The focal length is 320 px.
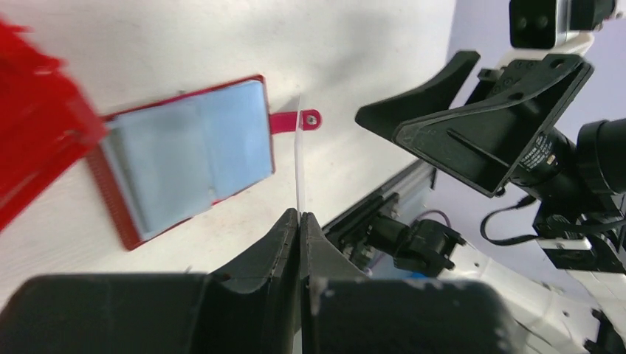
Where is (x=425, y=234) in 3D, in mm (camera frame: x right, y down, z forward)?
(182, 86, 508)

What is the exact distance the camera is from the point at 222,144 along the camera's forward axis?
0.914 feet

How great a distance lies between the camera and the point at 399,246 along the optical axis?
0.529m

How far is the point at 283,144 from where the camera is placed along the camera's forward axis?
0.351 meters

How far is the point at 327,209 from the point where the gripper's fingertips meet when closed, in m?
0.317

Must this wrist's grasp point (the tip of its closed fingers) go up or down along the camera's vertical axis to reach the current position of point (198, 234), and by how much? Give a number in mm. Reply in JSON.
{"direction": "down", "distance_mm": 34}

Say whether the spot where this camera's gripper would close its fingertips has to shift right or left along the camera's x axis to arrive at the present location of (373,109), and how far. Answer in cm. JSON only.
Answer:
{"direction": "right", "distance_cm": 5.5}

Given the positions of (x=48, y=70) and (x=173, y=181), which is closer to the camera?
(x=48, y=70)

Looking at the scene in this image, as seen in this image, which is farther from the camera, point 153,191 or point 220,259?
point 220,259

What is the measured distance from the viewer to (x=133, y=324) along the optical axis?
1.18 inches

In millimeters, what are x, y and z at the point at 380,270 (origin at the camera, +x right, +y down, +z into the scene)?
(140, 180, 645)

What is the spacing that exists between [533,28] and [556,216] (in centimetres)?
16.3

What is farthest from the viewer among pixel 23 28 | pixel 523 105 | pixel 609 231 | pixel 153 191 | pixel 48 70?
pixel 609 231

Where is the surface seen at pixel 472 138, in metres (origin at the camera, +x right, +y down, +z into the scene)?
(0.107, -0.028, 0.210)

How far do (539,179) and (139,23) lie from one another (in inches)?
12.66

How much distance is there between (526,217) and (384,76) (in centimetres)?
48.3

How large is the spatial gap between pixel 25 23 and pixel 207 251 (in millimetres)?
217

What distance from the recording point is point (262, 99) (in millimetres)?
303

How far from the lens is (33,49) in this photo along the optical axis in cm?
11.5

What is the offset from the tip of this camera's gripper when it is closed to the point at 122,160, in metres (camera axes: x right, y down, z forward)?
(-0.129, -0.032, 0.075)

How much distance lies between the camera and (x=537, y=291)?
1.450 feet

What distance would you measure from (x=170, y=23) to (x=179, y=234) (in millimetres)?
170

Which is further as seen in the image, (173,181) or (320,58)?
(320,58)

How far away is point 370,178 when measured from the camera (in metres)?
0.544

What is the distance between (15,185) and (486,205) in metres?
0.810

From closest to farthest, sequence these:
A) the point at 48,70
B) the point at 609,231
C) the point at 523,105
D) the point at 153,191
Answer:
the point at 48,70 < the point at 523,105 < the point at 153,191 < the point at 609,231

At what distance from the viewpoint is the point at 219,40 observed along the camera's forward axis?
0.837 ft
